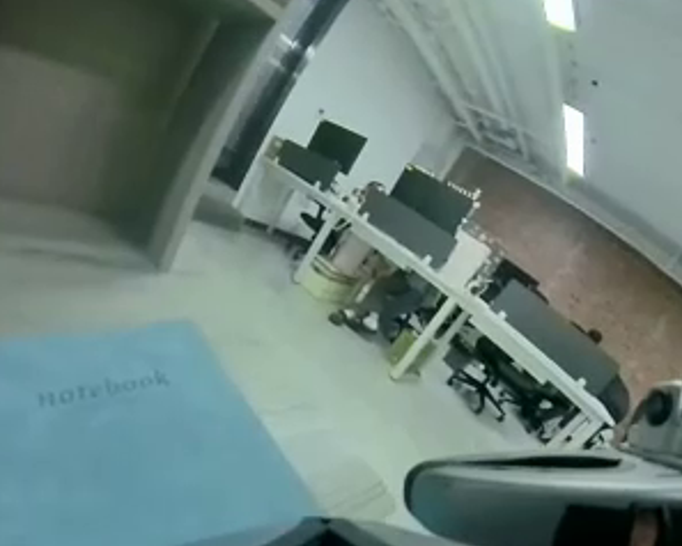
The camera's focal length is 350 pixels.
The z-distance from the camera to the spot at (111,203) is 395 mm.
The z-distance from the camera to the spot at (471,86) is 4184 mm.
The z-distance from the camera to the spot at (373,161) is 4479 mm.
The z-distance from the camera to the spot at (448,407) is 2469 mm.
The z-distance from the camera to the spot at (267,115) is 3481 mm.
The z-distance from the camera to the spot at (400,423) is 1917 mm.
